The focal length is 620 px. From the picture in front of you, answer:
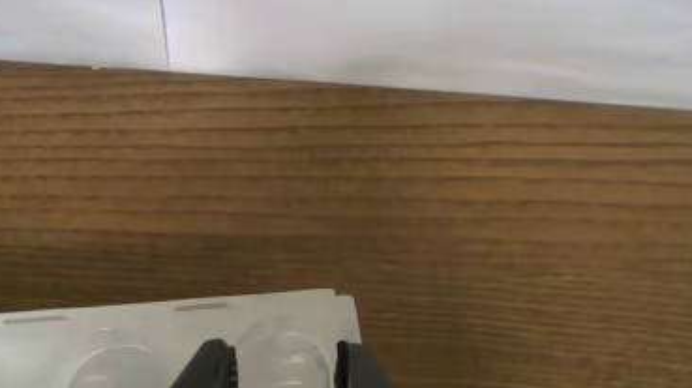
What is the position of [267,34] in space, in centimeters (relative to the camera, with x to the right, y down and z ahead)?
(-3.2, -6.5, 24.7)

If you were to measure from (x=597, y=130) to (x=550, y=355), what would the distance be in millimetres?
109

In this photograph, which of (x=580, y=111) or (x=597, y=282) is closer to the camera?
(x=597, y=282)

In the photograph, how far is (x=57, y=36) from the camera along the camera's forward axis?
0.804ft

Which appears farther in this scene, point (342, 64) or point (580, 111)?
point (580, 111)

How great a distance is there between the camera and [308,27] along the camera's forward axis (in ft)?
0.802

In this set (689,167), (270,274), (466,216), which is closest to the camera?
(270,274)

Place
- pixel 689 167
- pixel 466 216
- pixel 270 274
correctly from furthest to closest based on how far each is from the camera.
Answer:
pixel 689 167 → pixel 466 216 → pixel 270 274

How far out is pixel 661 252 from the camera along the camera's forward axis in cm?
24.9

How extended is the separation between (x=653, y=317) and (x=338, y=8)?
6.41 inches

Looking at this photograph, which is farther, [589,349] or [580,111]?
[580,111]

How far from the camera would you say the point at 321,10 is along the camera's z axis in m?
0.239

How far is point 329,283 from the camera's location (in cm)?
22.2

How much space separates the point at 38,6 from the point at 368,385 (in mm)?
218

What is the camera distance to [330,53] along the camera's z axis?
0.257 m

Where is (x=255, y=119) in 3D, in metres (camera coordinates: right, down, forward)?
(-0.039, -0.032, 0.258)

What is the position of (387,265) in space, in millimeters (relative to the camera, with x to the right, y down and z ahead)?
(15, 26, 230)

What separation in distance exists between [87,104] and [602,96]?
222mm

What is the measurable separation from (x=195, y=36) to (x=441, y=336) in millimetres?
151

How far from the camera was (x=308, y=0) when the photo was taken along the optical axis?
0.234m

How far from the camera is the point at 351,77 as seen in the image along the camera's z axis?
268mm

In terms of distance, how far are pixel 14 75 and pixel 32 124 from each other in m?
0.030

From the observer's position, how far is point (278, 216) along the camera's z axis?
9.24 inches
